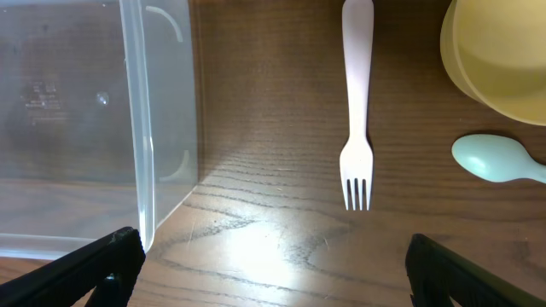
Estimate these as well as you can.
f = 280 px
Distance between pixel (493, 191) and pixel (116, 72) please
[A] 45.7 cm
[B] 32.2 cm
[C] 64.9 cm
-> B
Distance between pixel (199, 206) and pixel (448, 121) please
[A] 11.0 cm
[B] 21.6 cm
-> B
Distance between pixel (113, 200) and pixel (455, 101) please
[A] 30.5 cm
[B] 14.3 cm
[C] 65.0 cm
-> A
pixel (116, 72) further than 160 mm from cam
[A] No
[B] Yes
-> B
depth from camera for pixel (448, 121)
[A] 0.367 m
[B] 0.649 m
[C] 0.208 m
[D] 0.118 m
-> C
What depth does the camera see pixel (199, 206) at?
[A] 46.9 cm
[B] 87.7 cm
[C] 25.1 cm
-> C
